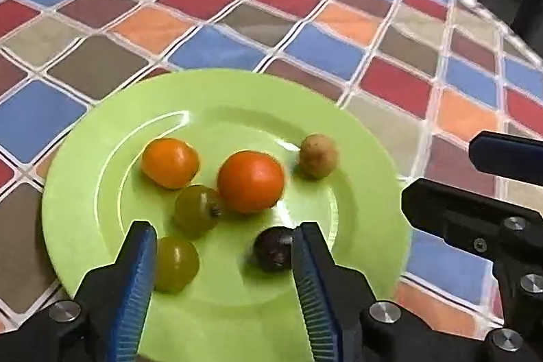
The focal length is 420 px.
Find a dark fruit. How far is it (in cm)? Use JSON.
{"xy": [272, 243], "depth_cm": 20.9}
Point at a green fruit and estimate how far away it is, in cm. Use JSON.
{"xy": [177, 259], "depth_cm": 19.8}
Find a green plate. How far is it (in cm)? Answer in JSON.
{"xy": [234, 324], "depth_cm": 19.0}
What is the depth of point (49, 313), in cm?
7.6
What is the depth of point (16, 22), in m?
0.382
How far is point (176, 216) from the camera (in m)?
0.228
